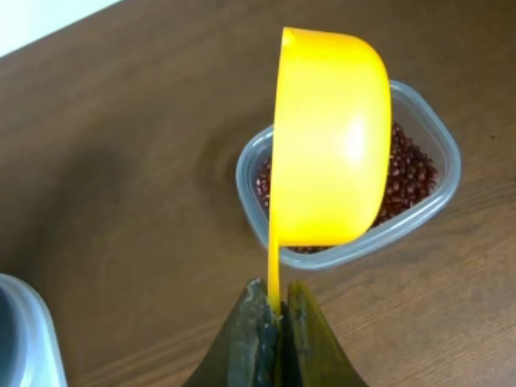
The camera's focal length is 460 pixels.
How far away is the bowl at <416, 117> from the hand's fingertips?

29.2 cm from the fingertips.

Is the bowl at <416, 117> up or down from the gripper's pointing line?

In the gripper frame, the vertical direction toward the bowl at <416, 117> is down.

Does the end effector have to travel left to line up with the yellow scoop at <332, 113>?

no

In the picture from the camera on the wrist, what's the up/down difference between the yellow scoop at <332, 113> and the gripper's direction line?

Jog 3.4 cm up.

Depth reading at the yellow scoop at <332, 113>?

The camera is 10.0 cm from the yellow scoop at <332, 113>.

